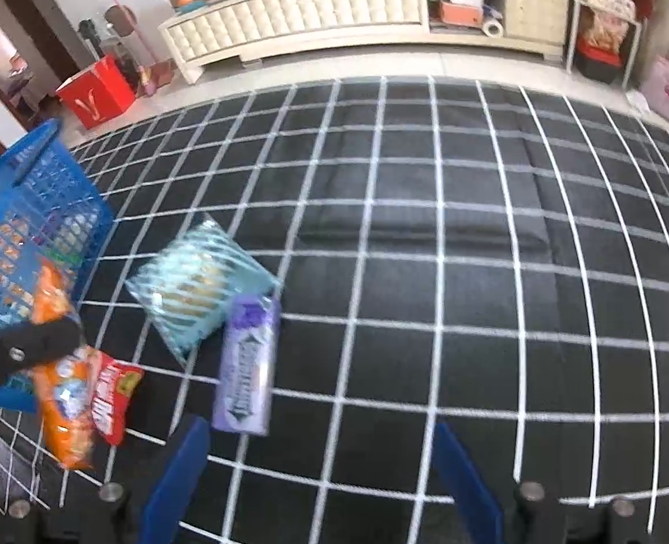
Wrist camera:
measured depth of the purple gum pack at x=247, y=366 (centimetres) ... 17.7
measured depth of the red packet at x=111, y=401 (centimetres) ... 19.2
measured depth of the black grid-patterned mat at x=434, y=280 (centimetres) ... 20.5
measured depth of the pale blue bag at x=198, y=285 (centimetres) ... 19.7
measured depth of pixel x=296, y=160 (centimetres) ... 28.6
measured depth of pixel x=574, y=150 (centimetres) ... 24.5
